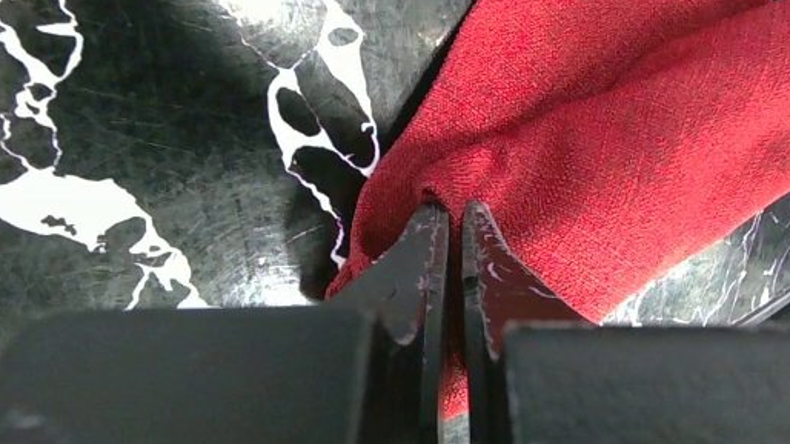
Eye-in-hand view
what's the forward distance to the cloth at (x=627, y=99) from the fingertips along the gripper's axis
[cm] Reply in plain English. Looks like 3.9 cm.
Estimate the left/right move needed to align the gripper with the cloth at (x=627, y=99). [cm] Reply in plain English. From here, 4.8 cm to the right.
